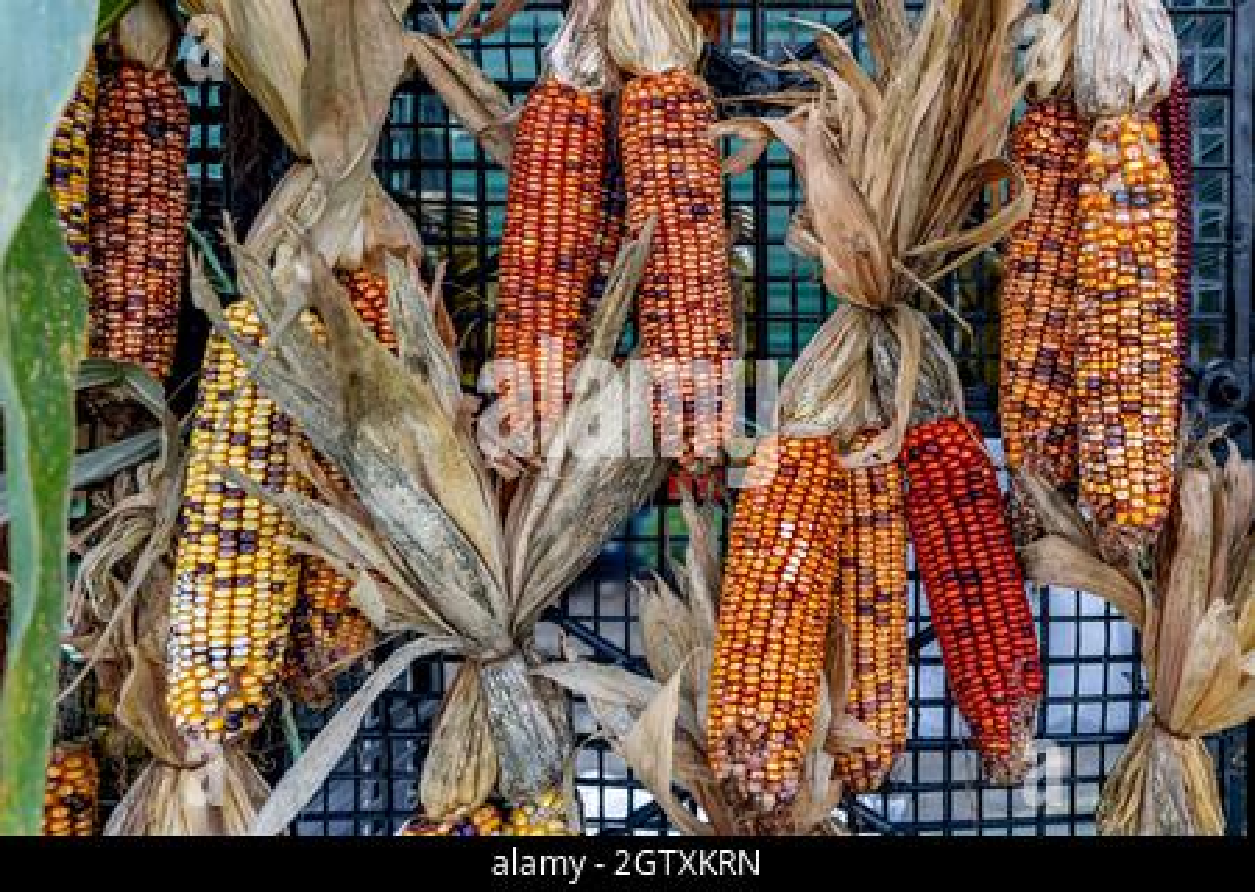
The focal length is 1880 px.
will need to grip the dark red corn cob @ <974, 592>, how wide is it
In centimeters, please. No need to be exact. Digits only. 4
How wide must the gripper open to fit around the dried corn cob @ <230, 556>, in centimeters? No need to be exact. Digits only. 5
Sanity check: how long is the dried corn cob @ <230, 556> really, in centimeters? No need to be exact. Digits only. 18
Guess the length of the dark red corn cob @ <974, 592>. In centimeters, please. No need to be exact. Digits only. 15
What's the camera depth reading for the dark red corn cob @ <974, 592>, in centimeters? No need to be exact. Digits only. 78
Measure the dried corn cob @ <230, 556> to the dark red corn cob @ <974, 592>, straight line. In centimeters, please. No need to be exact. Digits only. 31
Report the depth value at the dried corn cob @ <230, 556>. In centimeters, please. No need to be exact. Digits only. 76
